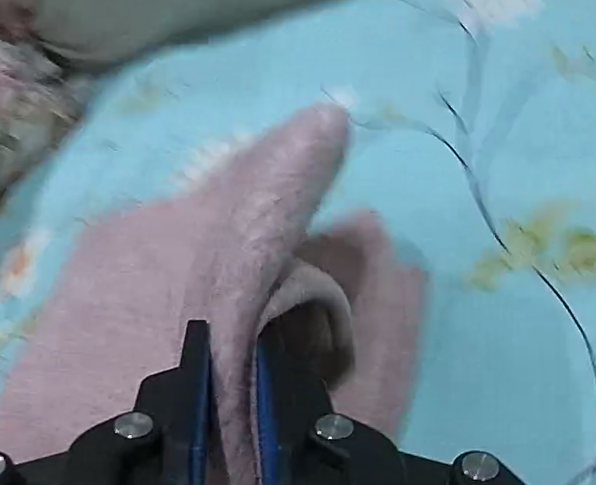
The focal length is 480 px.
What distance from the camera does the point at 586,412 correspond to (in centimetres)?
15.9

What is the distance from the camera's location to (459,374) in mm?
194

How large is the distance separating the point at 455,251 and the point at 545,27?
0.546 ft

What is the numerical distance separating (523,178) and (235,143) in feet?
0.683

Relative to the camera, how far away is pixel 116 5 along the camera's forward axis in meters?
0.460

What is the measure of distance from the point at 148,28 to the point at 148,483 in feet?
1.681

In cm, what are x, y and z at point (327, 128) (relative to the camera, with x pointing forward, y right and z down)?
(15.8, 1.0, -3.8)

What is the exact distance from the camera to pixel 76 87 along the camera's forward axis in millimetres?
575

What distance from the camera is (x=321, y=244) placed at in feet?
0.812

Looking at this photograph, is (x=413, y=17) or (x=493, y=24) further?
(x=413, y=17)

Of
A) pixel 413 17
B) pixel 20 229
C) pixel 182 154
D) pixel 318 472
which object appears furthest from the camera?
pixel 20 229

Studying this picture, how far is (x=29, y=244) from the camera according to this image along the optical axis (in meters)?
0.436

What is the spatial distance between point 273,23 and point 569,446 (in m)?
0.394

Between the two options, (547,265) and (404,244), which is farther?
(404,244)

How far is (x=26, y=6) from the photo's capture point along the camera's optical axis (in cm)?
51.6

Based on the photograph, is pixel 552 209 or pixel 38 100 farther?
pixel 38 100

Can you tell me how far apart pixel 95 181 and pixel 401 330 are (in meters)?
0.336

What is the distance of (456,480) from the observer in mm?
70

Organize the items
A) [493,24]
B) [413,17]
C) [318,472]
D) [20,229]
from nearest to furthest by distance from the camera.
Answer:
[318,472] → [493,24] → [413,17] → [20,229]

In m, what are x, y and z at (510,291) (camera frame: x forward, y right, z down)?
(0.204, 0.099, 0.023)

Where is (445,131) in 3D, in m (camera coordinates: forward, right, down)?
(0.263, 0.087, -0.063)

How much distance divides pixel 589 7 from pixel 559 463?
269 millimetres

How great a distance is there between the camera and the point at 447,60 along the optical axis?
283mm
